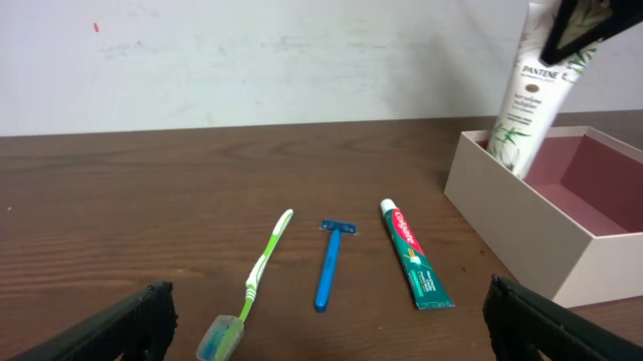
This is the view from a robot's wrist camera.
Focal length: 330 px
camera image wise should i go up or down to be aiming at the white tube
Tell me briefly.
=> Shift up, then it points at the white tube.
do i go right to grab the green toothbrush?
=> Nope.
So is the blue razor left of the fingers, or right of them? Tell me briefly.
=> Right.
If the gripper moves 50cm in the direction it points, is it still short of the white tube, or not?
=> Nope.
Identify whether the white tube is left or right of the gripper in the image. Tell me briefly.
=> Right, that's it.
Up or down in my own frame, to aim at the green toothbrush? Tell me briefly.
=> It's down.
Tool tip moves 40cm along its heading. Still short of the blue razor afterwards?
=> Nope.
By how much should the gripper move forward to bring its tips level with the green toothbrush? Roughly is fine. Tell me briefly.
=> 10cm from the fingertips.
